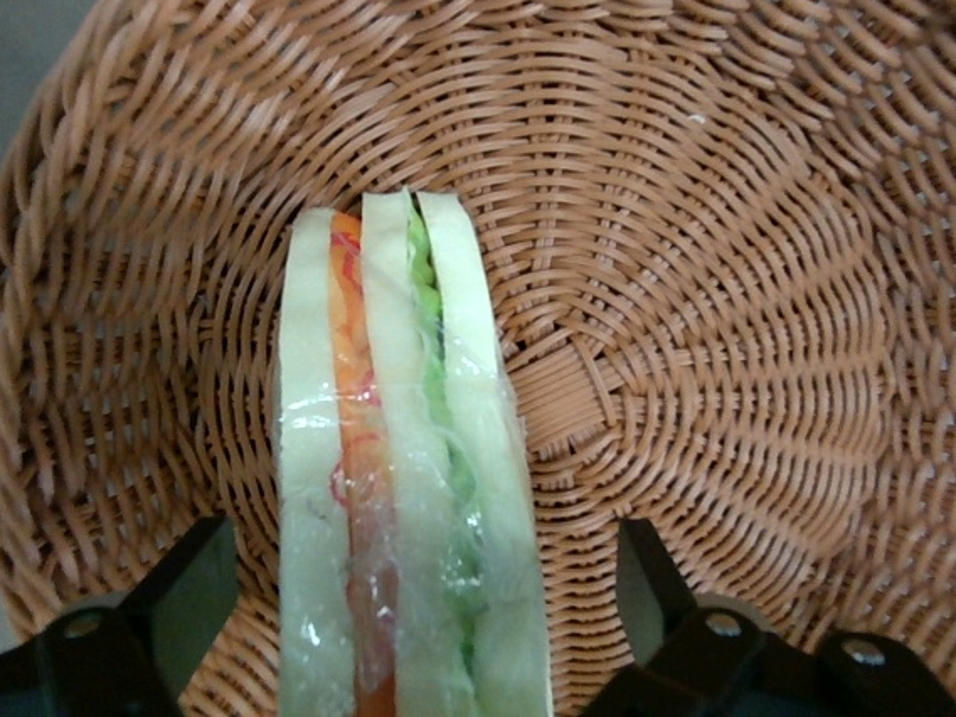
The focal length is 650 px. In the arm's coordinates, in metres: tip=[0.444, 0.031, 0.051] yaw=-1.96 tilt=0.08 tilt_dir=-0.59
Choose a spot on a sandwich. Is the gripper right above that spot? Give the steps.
Sandwich: at (399, 465)
Spot straight below the gripper: (430, 530)
Gap right in the image ≈ -0.004 m
Gap up in the image ≈ 0.026 m
Image right, in the arm's axes = (cos(yaw), sin(yaw)) = (cos(-1.96), sin(-1.96)) = (-0.379, -0.925)
Image up, in the arm's axes = (-sin(yaw), cos(yaw)) = (0.925, -0.379)
Move = gap right * image right + gap up * image up = -0.004 * (-0.379, -0.925) + 0.026 * (0.925, -0.379) = (0.026, -0.006) m
New position = tip + move = (0.444, 0.031) + (0.026, -0.006) = (0.470, 0.025) m
Length of the move = sqrt(0.026^2 + (-0.006)^2) = 0.027 m
Lined up (within 0.02 m)? 0.027 >= 0.02, so no
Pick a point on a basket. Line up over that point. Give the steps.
Basket: at (743, 246)
Spot straight below the gripper: (430, 530)
Gap right in the image ≈ 0.092 m
Gap up in the image ≈ 0.071 m
Image right, in the arm's axes = (cos(yaw), sin(yaw)) = (cos(-1.96), sin(-1.96)) = (-0.379, -0.925)
Image up, in the arm's axes = (-sin(yaw), cos(yaw)) = (0.925, -0.379)
Move = gap right * image right + gap up * image up = 0.092 * (-0.379, -0.925) + 0.071 * (0.925, -0.379) = (0.031, -0.112) m
New position = tip + move = (0.444, 0.031) + (0.031, -0.112) = (0.475, -0.081) m
Length of the move = sqrt(0.031^2 + (-0.112)^2) = 0.116 m
Lined up already (within 0.02 m)? 0.116 >= 0.02, so no
